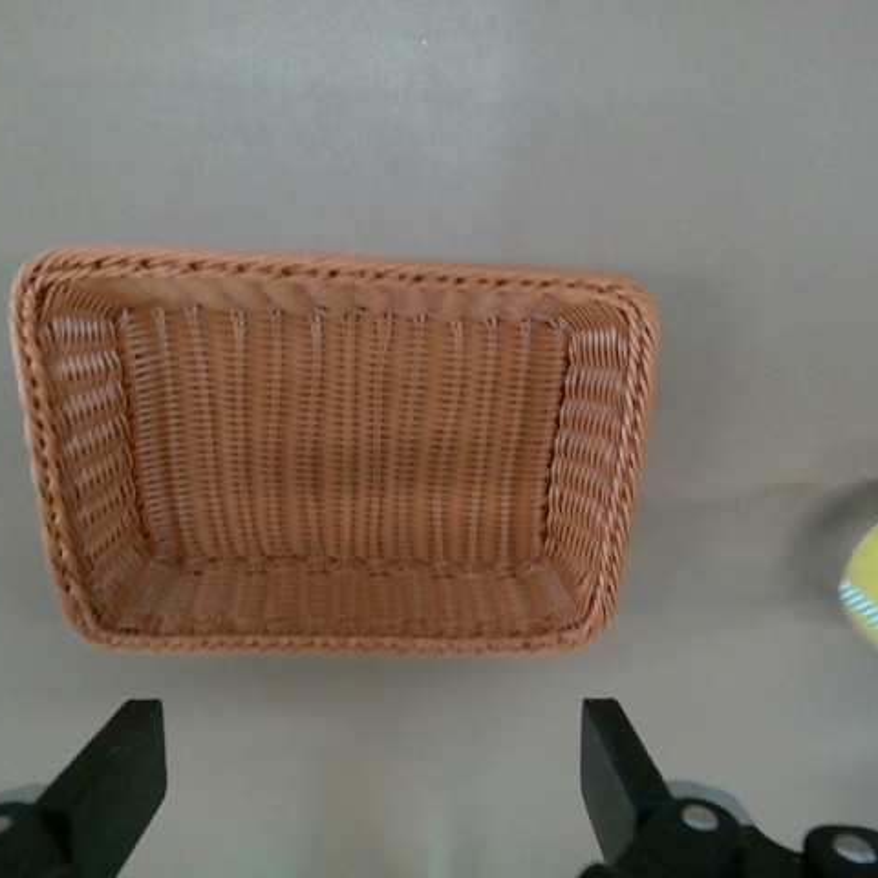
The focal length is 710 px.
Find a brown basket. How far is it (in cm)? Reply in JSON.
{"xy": [297, 452], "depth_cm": 45.8}
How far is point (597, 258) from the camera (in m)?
0.433
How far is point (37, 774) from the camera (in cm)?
54.1
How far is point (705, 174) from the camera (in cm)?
41.9
